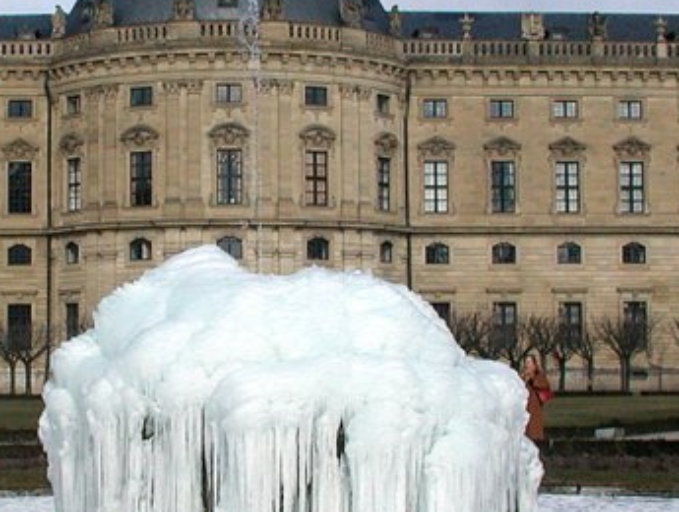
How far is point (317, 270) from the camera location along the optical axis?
1487 cm

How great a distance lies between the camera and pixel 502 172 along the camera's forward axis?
64879 mm

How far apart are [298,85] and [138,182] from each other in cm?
673

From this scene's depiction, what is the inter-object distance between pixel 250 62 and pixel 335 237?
6961 mm

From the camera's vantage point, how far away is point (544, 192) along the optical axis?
64915mm

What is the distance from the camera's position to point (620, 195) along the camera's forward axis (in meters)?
65.2

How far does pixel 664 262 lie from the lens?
6488 centimetres

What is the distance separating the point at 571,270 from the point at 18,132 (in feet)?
71.1

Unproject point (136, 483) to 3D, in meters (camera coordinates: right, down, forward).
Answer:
(-1.60, 1.80, 13.15)

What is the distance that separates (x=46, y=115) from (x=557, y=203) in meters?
19.9

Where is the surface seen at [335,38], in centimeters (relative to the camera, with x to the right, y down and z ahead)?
(-15, -778, 6008)

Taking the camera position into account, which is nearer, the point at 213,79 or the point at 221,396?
the point at 221,396

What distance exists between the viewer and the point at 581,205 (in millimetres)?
65068

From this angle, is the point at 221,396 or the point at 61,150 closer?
the point at 221,396

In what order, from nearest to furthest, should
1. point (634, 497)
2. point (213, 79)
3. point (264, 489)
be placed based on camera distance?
point (264, 489) → point (634, 497) → point (213, 79)

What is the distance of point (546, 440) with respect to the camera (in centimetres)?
2453

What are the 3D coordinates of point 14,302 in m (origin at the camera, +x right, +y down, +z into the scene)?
(-12.26, 1.75, 62.67)

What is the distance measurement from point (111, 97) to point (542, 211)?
17087mm

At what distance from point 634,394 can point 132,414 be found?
39549mm

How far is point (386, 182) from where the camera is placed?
62923 millimetres

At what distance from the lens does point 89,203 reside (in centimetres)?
6133

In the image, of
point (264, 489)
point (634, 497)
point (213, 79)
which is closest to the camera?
point (264, 489)

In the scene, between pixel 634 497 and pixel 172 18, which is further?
pixel 172 18
